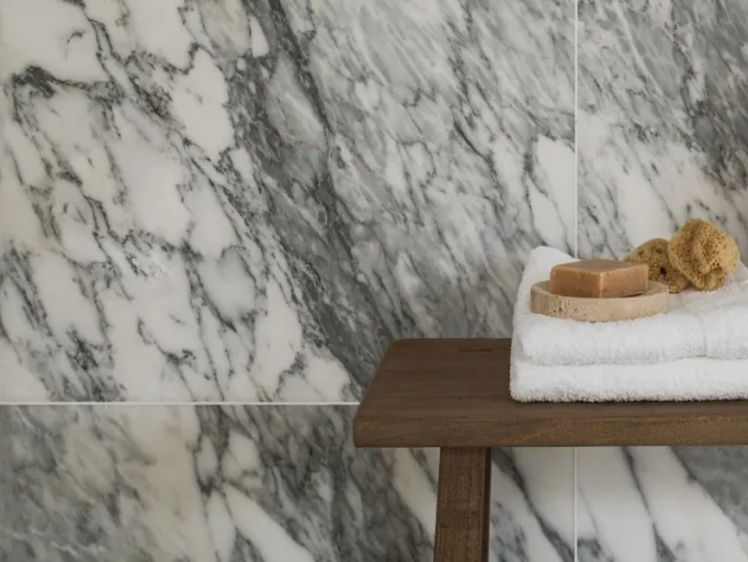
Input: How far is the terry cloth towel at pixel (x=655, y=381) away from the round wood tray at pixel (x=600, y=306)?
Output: 7cm
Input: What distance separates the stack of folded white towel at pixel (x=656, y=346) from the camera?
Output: 116cm
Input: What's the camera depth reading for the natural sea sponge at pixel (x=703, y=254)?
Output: 124cm
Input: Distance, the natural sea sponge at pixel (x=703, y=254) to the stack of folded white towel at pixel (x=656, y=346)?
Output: 12cm
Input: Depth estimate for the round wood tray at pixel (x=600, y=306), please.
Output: 118cm
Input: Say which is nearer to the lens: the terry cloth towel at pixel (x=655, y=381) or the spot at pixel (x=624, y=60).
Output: the terry cloth towel at pixel (x=655, y=381)
